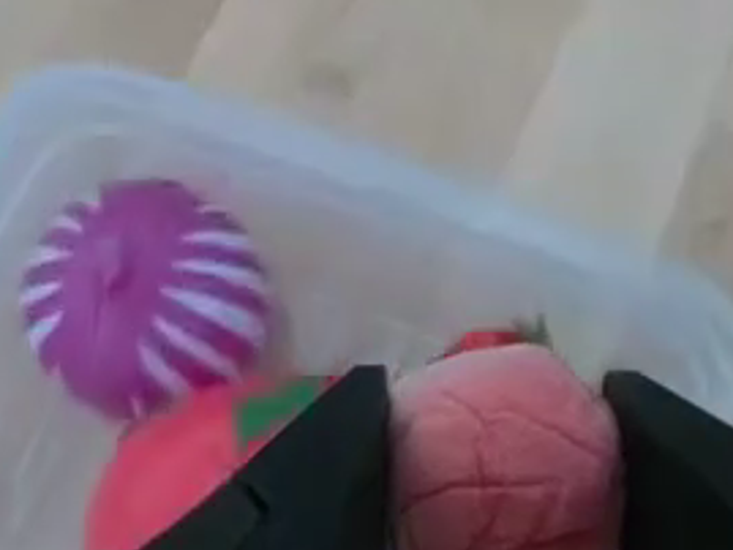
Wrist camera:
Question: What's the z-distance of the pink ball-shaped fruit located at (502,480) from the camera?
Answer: It's about 89 millimetres away.

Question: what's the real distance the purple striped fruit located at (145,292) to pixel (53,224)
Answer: Looks like 27 millimetres.

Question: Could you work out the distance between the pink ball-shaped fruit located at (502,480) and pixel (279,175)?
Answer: It's about 125 millimetres.

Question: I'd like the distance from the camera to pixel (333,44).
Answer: Pixel (333,44) sits about 252 millimetres away.

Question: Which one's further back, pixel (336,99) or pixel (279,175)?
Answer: Pixel (336,99) is further.

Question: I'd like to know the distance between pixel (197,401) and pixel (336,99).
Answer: They're about 104 millimetres apart.

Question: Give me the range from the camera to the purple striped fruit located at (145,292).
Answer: It's about 190 millimetres away.

